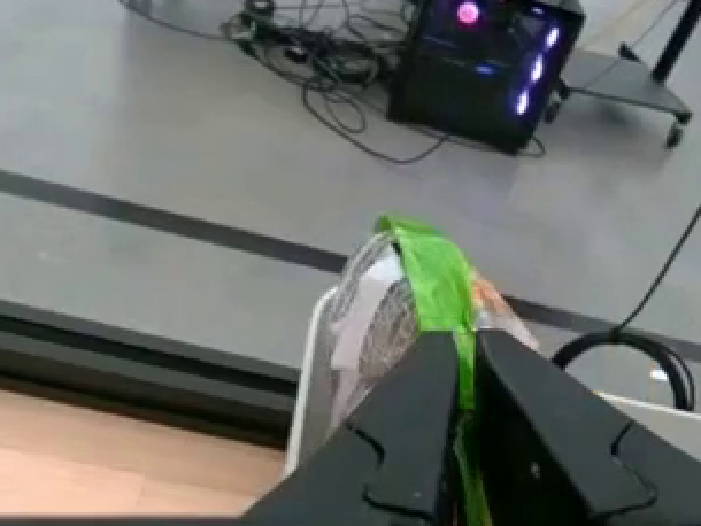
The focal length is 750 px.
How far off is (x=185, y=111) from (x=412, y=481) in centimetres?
207.8

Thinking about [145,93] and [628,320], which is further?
[145,93]

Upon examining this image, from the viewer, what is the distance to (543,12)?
82.54 inches

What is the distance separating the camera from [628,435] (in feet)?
0.232

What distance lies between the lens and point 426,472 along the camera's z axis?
0.065 metres

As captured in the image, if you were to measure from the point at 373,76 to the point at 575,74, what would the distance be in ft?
2.596

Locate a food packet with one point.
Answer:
[407,299]

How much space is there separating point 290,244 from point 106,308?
0.451m

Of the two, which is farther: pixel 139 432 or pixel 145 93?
pixel 145 93

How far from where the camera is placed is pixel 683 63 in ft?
11.557

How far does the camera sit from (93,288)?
4.800 feet

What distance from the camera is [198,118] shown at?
2.030m

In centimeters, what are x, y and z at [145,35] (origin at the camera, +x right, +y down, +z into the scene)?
(-63.3, -70.8, 231.1)

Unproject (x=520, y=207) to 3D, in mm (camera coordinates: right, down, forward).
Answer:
(489, -159, 2110)

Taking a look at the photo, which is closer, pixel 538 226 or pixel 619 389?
pixel 619 389

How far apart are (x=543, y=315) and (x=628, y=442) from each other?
5.743 feet

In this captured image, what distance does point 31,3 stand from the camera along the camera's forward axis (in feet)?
7.490

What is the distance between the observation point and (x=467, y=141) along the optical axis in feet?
7.672
